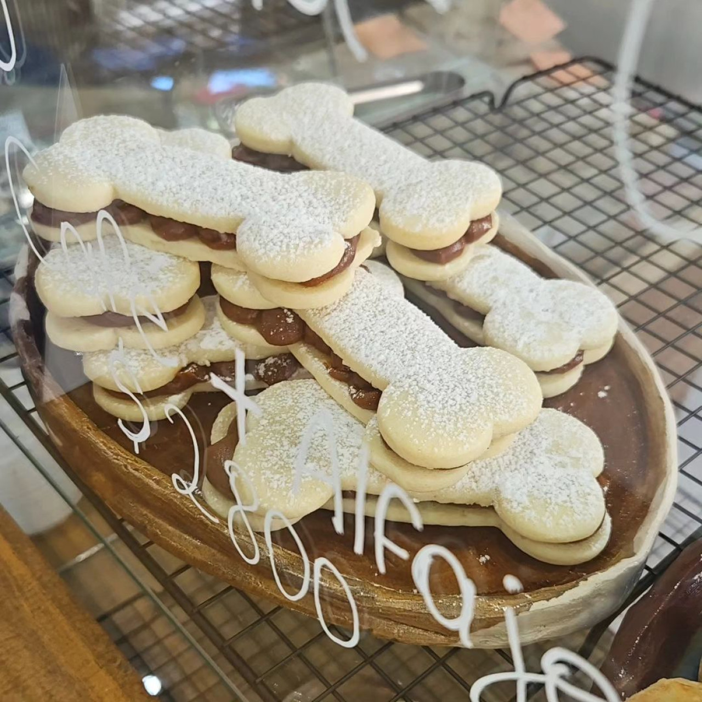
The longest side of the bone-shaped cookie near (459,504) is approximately 11 cm.
